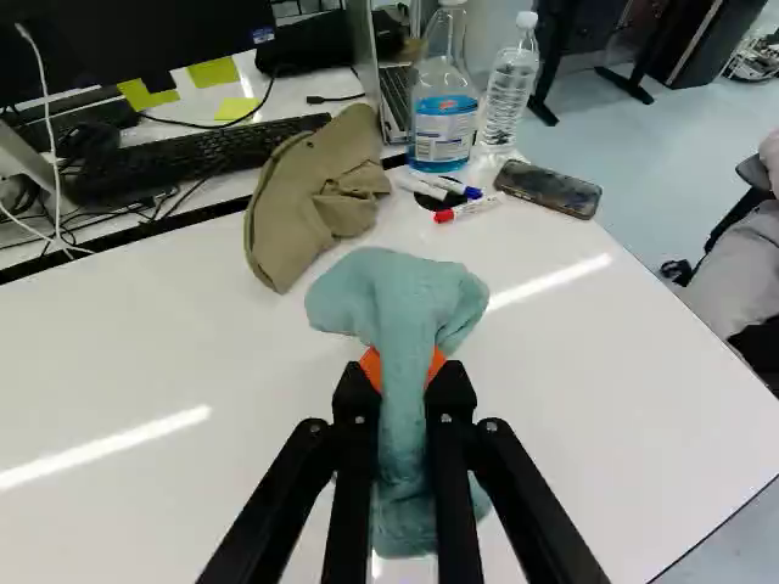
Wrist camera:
How much distance separates the camera from the phone?
a. 0.469 m
b. 0.953 m
c. 0.231 m
a. 0.469 m
From where this photo was taken, how far away is the keyboard?
a. 0.305 m
b. 0.477 m
c. 0.195 m
b. 0.477 m
which of the spray bottle and the towel does the camera see from farther away
a. the spray bottle
b. the towel
a. the spray bottle
Is the tan cap small enough across to fit a 0.5 m opening?
a. No
b. Yes
b. Yes
Calculate the distance from the phone to the towel.
a. 0.452 m
b. 0.101 m
c. 0.213 m
d. 0.047 m
a. 0.452 m
